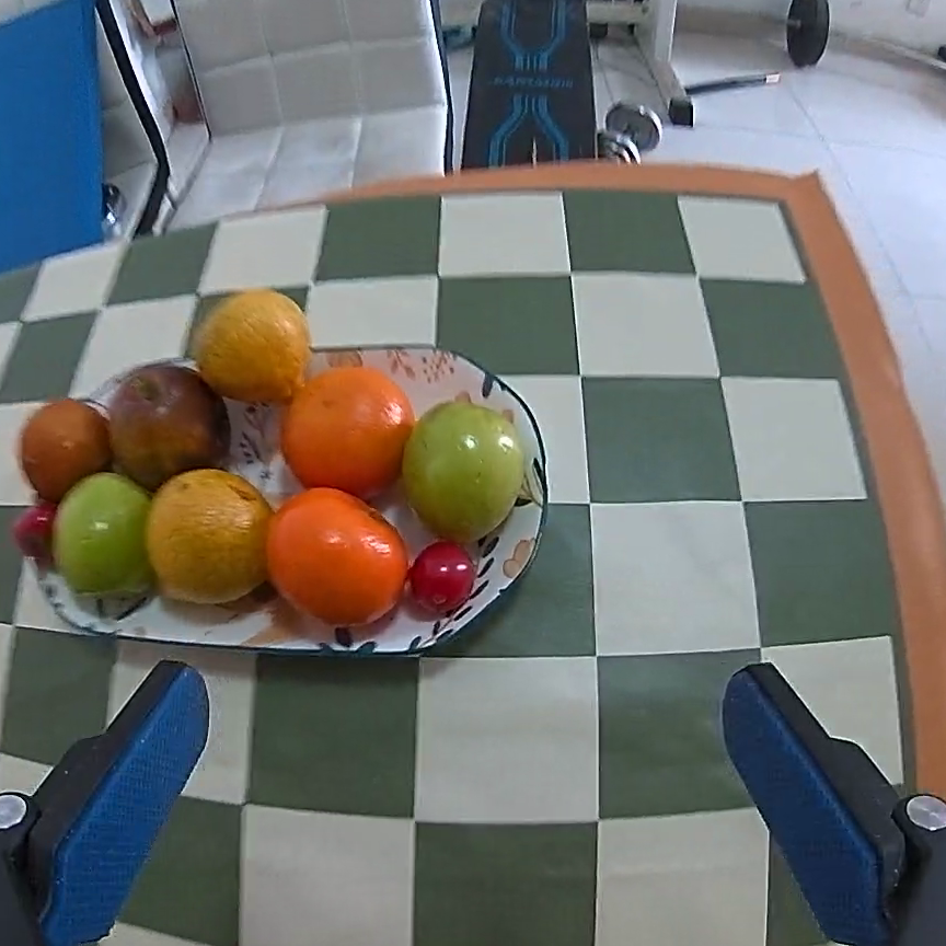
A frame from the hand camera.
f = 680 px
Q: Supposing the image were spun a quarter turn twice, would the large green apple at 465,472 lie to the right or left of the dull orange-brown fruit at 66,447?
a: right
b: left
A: b
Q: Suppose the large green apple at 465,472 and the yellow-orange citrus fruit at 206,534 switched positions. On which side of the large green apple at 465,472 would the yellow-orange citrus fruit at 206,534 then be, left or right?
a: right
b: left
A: a
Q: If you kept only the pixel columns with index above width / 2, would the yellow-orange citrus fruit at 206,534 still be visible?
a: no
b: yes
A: a
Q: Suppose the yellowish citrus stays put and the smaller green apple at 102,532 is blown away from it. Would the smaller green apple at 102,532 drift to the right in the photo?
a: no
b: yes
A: a
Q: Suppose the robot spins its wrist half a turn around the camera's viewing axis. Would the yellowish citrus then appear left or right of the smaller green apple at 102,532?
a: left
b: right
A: a
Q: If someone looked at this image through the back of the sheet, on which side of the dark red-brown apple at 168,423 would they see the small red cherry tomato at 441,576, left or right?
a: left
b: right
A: a
